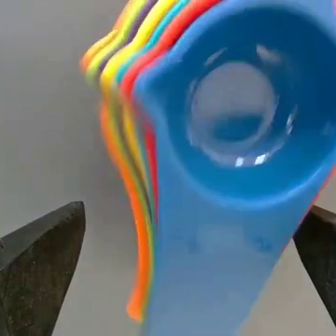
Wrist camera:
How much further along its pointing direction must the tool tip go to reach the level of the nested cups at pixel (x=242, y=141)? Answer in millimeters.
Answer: roughly 18 mm
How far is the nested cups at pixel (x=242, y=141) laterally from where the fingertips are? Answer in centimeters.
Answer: right by 1.9 cm
